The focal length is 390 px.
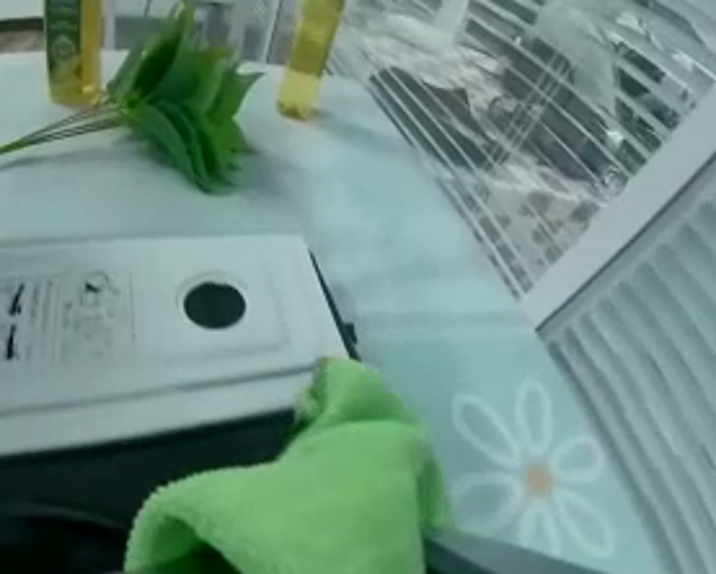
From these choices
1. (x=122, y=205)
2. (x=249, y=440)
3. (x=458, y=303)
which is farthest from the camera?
(x=458, y=303)

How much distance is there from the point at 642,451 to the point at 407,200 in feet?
1.056

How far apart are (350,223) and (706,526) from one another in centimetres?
38.8

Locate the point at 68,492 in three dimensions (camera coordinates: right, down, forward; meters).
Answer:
(-0.081, 0.055, 0.085)

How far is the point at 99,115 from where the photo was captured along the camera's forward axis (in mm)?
300

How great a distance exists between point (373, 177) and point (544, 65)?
202mm

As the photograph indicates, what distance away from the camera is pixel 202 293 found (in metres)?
0.145

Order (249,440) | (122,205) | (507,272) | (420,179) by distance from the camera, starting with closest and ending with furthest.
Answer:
(249,440)
(122,205)
(507,272)
(420,179)

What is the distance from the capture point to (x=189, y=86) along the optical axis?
0.287 m

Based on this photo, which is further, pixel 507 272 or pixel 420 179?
pixel 420 179

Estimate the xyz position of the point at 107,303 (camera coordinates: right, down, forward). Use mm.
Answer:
(-90, 4, 127)

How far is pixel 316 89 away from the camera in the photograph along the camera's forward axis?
422 millimetres

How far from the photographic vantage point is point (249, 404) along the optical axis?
0.404 ft

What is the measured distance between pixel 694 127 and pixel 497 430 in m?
0.252

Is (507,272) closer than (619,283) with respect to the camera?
No

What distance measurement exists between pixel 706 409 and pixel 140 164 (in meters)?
0.491

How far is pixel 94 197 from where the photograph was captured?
0.266 metres

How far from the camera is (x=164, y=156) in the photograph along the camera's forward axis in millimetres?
322

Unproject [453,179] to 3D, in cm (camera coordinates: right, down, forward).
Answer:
(11.1, -12.7, 44.7)

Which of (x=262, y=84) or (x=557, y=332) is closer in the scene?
(x=557, y=332)

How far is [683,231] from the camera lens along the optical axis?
24.6cm

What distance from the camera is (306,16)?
14.26 inches

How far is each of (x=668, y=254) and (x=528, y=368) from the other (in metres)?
0.145
